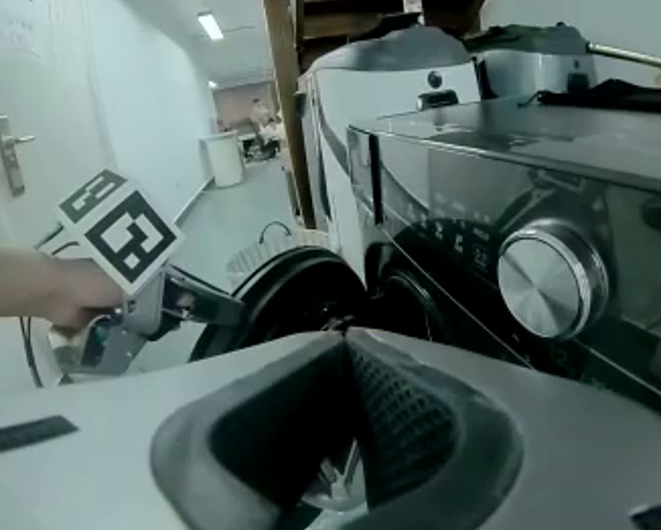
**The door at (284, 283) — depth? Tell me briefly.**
35 cm or so.

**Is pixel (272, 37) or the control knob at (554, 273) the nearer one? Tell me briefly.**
That would be the control knob at (554, 273).

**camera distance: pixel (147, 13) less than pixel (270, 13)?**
no

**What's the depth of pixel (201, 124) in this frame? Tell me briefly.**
The depth is 399 cm.

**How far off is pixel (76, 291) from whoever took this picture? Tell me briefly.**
It's roughly 22 cm from the lens.

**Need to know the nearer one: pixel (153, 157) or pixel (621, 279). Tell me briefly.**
Pixel (621, 279) is nearer.

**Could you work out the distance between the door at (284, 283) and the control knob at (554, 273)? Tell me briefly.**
Straight line: 27 cm.

